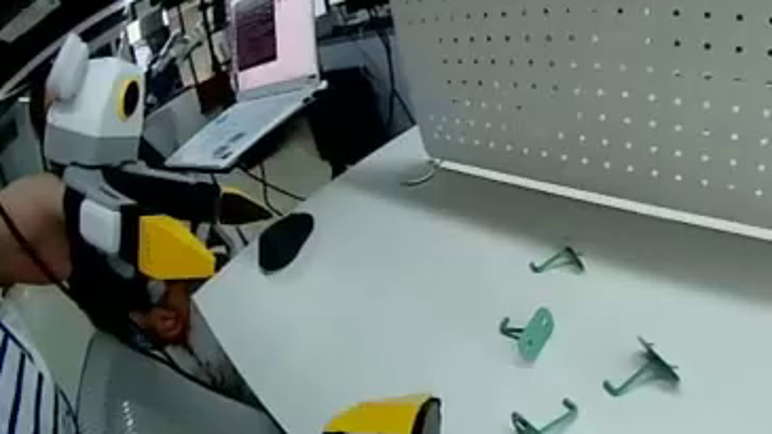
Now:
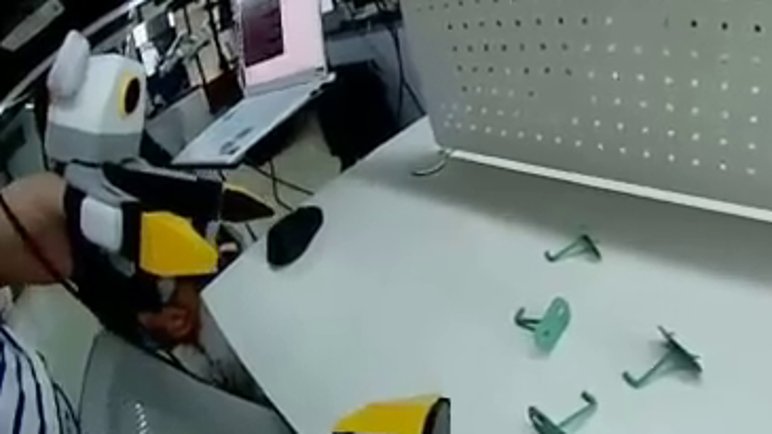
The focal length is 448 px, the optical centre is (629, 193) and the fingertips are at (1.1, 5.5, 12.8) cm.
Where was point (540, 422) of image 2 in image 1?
[523, 427]
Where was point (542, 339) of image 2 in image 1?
[526, 348]
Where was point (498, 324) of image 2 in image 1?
[482, 333]
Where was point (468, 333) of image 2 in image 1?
[454, 342]
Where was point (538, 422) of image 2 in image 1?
[521, 427]
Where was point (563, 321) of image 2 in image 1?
[546, 331]
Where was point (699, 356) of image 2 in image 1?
[677, 367]
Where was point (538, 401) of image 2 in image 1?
[521, 407]
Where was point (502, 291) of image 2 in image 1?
[486, 300]
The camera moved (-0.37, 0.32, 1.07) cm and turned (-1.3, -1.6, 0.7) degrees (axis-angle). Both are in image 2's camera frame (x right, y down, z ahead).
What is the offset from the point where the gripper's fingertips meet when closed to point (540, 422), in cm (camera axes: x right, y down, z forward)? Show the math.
In image 1: (523, 427)
Lens distortion: too large to triangulate
Depth by eye: about 24.5 cm
Right of the camera: about -5.5 cm
Down from the camera: about 14.0 cm
From the fingertips = (right, down, depth) - fingertips = (-5.5, 14.0, 24.5) - (1.1, 5.5, 12.8) = (-6.6, 8.5, 11.7) cm
Between the fingers? no
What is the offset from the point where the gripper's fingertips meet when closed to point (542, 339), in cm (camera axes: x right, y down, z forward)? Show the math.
In image 1: (526, 348)
Lens distortion: small
With the camera's turn undone = (526, 348) rotated by (1.3, 1.6, -0.7) degrees = (542, 337)
Parallax in y = 337 - 339 = -2 px, too small to triangulate
Depth by eye: about 30.4 cm
Right of the camera: about -6.2 cm
Down from the camera: about 10.5 cm
From the fingertips = (right, down, depth) - fingertips = (-6.2, 10.5, 30.4) - (1.1, 5.5, 12.8) = (-7.3, 5.0, 17.6) cm
Between the fingers? no
